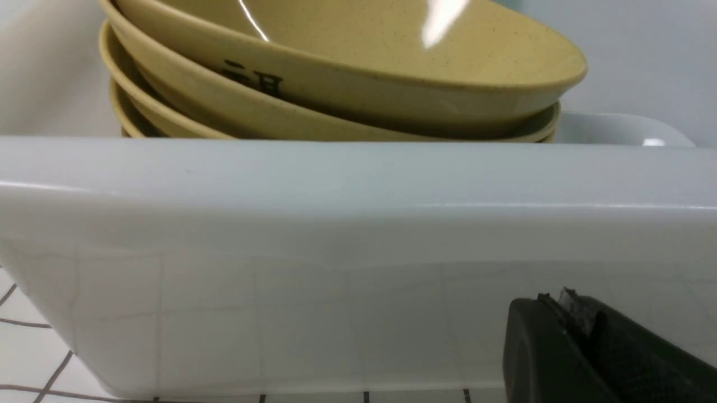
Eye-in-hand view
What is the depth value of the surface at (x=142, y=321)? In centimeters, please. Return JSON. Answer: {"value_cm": 16.9}
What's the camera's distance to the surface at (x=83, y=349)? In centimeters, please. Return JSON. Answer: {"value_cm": 18.6}
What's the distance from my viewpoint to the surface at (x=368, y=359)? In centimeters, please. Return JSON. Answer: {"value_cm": 19.3}
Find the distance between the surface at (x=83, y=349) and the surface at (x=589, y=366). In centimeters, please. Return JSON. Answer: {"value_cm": 17.3}
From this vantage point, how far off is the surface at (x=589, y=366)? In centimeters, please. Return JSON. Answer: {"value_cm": 8.9}
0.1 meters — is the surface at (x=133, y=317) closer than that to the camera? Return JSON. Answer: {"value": false}
